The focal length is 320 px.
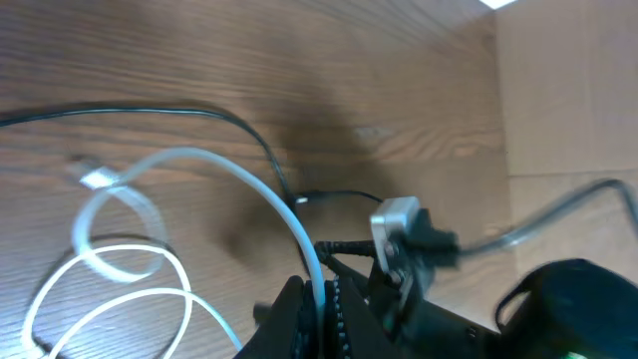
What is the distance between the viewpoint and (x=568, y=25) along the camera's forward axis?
2.237ft

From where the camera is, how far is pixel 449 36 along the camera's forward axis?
2.037ft

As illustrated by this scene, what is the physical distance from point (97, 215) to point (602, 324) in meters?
0.31

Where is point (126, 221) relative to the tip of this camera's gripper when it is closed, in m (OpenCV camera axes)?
(-0.150, -0.001, 0.154)

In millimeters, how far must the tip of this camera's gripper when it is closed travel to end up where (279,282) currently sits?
260

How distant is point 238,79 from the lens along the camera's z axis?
319 millimetres

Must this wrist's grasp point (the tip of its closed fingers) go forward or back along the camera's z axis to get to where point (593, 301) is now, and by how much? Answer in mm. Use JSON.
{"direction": "forward", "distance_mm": 64}

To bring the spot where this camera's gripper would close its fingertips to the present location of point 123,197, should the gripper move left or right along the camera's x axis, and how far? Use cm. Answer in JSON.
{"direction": "left", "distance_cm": 15.2}

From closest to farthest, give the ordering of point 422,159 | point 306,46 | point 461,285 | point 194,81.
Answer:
point 194,81 < point 306,46 < point 422,159 < point 461,285

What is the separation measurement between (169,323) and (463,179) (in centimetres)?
55.5

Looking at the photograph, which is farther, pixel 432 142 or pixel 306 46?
pixel 432 142

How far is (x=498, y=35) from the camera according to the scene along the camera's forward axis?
2.561ft

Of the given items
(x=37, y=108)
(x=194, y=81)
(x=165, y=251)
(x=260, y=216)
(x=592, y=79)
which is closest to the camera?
(x=37, y=108)

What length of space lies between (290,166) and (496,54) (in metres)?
0.69

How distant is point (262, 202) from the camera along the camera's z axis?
331mm

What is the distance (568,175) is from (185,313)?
79.3 cm

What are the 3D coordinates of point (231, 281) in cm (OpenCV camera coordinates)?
(-8.4, 9.6, 30.5)

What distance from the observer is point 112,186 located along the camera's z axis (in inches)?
9.61

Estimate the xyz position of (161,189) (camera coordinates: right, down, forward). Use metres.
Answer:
(-0.132, 0.008, 0.268)

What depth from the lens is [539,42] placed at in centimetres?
72.1

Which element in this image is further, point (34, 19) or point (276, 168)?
point (276, 168)

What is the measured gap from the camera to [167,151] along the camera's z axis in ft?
0.89

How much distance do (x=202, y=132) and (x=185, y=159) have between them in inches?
1.16

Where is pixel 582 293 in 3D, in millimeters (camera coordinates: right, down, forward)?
(132, 57, 162)

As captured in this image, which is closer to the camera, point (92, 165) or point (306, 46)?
point (92, 165)

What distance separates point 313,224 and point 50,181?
24.0cm

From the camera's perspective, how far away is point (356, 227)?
42.2 centimetres
